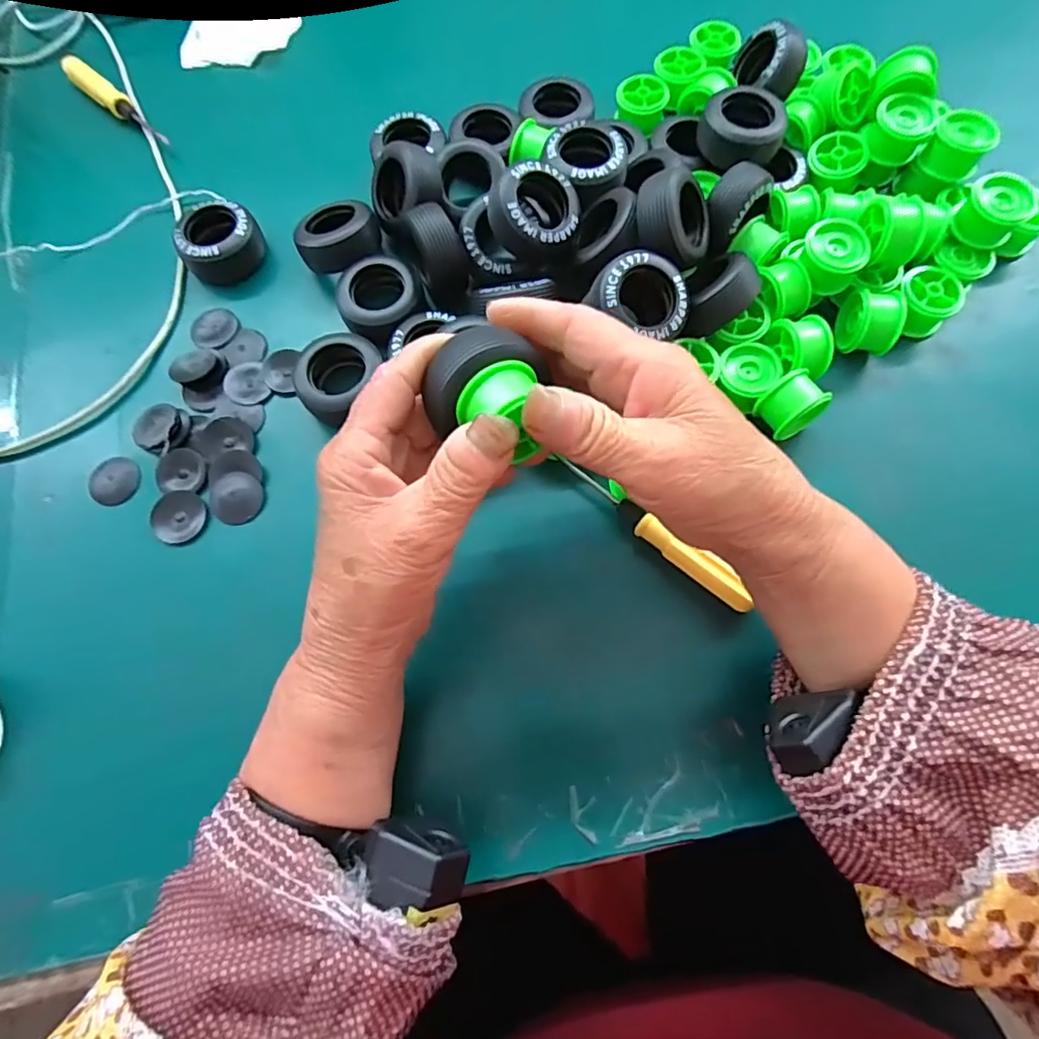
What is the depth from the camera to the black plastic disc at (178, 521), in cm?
30.6
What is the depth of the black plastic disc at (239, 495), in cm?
30.5
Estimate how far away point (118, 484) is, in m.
0.311
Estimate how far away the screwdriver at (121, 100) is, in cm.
40.3
